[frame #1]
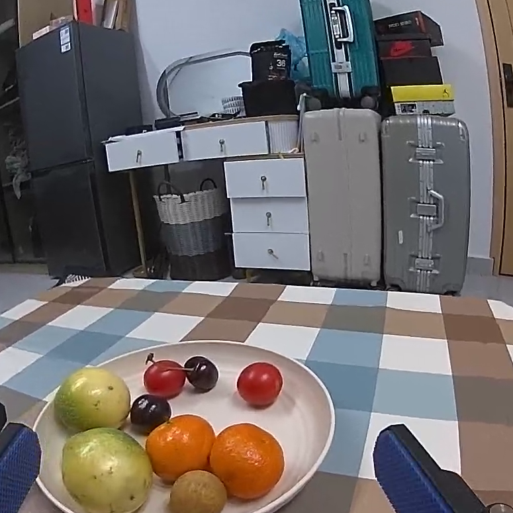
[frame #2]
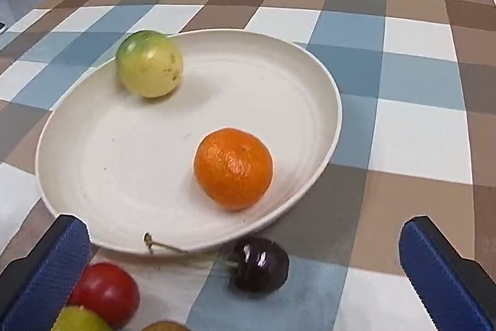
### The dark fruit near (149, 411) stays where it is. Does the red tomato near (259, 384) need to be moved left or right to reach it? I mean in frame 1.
left

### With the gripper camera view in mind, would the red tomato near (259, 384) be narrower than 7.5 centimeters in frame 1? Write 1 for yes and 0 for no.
1

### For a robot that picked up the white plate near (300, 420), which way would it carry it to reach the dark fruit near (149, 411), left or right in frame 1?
left

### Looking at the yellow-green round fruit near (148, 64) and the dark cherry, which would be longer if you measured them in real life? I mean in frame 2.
the yellow-green round fruit

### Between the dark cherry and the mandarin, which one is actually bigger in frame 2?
the mandarin

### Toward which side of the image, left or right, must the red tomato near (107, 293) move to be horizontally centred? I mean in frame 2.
right

